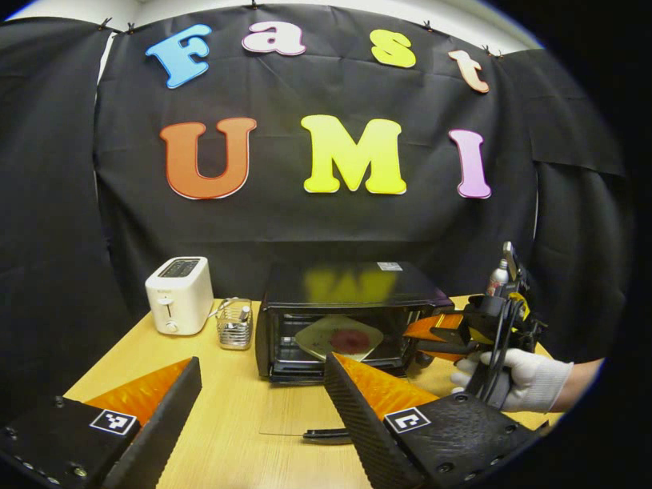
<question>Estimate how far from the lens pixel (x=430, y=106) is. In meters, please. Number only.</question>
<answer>0.774</answer>
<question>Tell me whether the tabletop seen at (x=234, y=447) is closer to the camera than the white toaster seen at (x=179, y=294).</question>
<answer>yep</answer>
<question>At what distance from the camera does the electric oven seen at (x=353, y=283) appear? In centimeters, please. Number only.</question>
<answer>44.9</answer>
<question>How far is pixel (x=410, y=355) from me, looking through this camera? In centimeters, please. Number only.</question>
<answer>40.9</answer>
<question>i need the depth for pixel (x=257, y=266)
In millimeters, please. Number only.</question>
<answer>767</answer>
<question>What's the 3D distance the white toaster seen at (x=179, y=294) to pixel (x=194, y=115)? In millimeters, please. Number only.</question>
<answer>625</answer>
